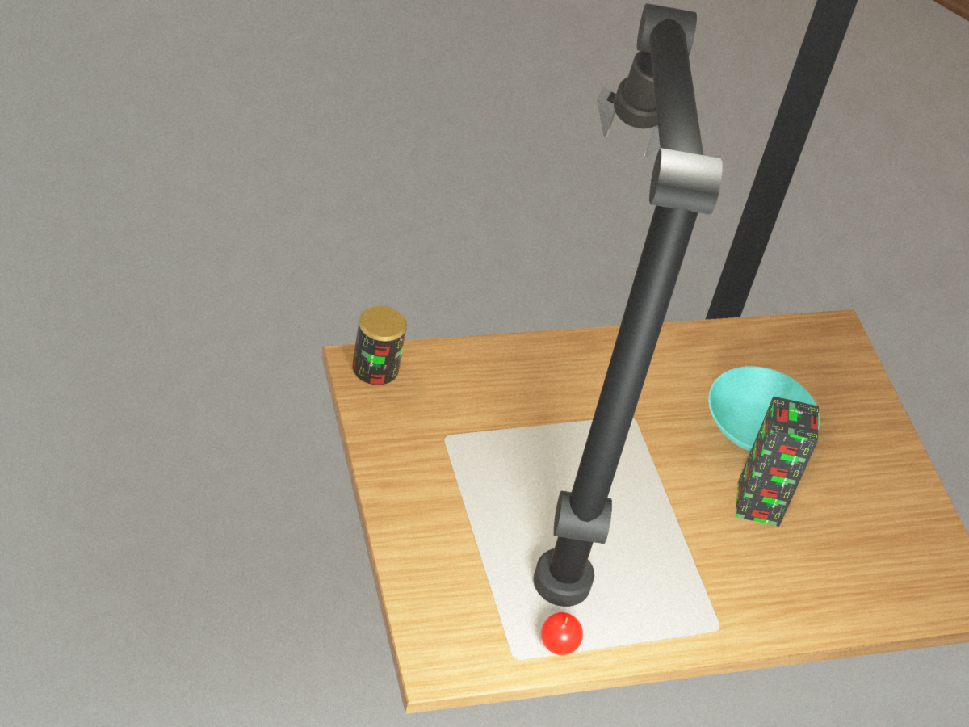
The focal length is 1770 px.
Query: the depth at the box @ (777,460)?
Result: around 2.59 meters
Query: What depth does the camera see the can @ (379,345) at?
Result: around 2.69 meters
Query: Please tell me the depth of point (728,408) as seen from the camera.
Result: around 2.84 meters
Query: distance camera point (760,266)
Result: around 4.49 meters
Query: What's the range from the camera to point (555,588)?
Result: around 2.51 meters
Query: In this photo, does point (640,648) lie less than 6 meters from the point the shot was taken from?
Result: yes
